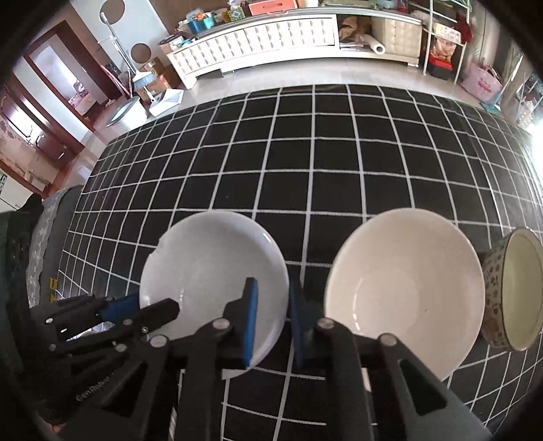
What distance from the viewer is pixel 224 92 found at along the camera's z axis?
110.6cm

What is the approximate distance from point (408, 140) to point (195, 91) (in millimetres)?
1585

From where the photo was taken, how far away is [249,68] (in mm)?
1162

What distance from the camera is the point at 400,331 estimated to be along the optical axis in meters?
0.123

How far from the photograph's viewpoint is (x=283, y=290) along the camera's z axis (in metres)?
0.115

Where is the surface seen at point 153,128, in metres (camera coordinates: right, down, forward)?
(-0.234, -0.200, 0.325)

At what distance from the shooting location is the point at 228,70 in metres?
1.145

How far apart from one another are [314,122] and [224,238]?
0.182m

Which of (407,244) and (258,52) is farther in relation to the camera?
(258,52)

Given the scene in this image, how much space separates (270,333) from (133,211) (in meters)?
0.260

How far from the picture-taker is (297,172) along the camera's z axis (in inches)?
8.08

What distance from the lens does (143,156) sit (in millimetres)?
296

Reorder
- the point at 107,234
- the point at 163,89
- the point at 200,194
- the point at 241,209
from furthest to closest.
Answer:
the point at 163,89 > the point at 107,234 > the point at 200,194 > the point at 241,209

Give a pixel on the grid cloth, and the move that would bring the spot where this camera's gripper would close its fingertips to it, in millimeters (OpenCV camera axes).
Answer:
(305, 163), offset (34, -106, 78)

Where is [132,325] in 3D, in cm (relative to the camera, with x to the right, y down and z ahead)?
(-9.1, 6.2, 10.3)

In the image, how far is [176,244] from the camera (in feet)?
0.490

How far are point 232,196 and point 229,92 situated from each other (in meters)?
1.231

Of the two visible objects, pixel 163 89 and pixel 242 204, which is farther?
pixel 163 89
